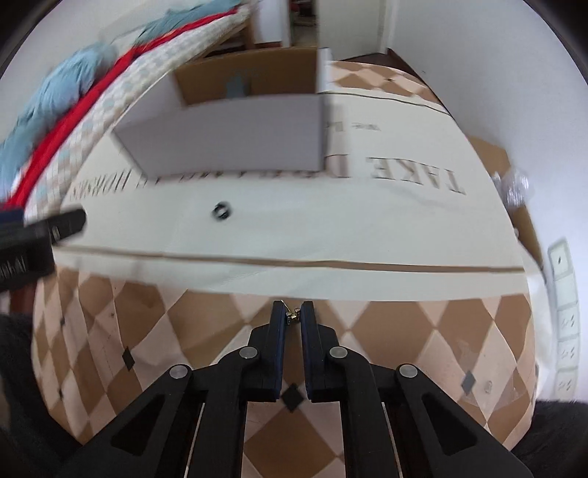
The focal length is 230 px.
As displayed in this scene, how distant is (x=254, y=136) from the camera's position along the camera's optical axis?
0.145m

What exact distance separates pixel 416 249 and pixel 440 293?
36mm

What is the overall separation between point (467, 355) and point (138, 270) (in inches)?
9.93

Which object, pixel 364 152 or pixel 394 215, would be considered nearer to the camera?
pixel 394 215

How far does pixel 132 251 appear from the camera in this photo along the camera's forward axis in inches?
6.15

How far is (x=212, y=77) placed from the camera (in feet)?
0.627

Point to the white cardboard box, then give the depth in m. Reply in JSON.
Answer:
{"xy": [227, 136], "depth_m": 0.145}

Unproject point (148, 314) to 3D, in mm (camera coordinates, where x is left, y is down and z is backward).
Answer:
(103, 46, -134)

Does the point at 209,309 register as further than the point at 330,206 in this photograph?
No

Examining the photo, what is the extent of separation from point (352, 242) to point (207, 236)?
102mm

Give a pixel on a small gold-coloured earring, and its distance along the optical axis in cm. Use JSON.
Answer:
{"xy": [292, 316], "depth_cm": 12.9}

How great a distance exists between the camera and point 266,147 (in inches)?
6.09

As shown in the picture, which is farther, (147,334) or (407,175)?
(407,175)

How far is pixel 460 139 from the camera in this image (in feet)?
0.638

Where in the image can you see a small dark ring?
(221, 211)

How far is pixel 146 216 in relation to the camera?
0.170 m

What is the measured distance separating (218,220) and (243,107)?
0.083 metres

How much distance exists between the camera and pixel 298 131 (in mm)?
139

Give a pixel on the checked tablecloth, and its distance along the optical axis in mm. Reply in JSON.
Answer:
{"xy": [386, 330], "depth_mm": 123}

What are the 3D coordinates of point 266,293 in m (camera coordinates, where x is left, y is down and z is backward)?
(0.016, 0.027, -0.137)

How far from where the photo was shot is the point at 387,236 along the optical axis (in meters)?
0.148
